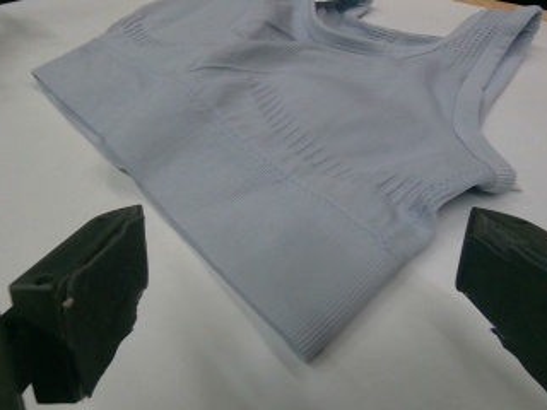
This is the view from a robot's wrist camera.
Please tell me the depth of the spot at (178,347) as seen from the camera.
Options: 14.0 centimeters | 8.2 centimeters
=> 14.0 centimeters
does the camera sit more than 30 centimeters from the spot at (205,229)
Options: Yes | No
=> No
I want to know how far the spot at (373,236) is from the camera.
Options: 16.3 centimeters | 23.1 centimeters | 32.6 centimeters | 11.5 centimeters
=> 16.3 centimeters
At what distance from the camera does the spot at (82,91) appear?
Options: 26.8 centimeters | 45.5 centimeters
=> 26.8 centimeters
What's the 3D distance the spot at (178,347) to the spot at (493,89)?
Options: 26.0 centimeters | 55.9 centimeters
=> 26.0 centimeters
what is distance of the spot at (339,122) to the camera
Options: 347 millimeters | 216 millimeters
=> 216 millimeters
